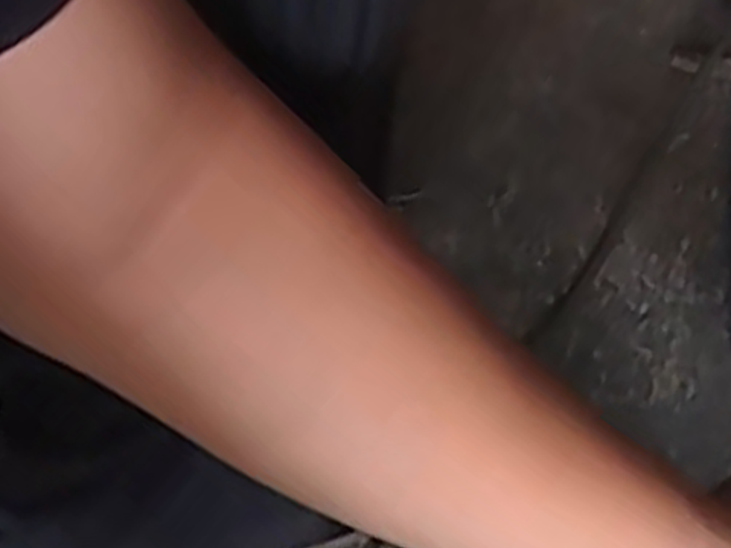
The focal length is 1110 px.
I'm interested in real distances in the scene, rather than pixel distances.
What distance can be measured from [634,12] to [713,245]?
258mm

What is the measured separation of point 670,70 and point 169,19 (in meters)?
0.679

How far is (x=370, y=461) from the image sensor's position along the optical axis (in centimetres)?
35.1

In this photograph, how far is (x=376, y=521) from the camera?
0.370 m

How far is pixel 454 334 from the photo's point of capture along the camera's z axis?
0.351 meters

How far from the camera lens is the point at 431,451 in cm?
35.3

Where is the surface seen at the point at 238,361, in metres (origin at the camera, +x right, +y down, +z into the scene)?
(-0.036, 0.025, 0.328)

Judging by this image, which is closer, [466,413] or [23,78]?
[23,78]

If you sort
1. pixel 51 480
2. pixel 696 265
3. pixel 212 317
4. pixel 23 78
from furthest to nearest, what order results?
pixel 696 265
pixel 51 480
pixel 212 317
pixel 23 78

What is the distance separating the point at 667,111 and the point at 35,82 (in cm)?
70.4

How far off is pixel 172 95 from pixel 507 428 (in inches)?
5.86

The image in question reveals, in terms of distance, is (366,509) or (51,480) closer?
(366,509)

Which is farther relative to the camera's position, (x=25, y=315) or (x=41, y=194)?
(x=25, y=315)

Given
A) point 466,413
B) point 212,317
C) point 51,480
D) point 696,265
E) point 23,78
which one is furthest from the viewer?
point 696,265

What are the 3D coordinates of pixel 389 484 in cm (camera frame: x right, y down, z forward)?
(0.8, 6.7, 35.7)

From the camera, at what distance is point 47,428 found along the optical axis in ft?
1.770

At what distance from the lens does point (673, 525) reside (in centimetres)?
38.1

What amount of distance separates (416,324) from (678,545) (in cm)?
12.7

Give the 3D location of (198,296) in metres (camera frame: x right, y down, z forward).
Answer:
(-0.046, 0.006, 0.319)

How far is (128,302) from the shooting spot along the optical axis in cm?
31.5

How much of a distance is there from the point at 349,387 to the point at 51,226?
0.325 ft

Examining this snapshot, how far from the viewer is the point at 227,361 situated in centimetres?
32.7

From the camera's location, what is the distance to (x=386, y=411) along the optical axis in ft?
1.132
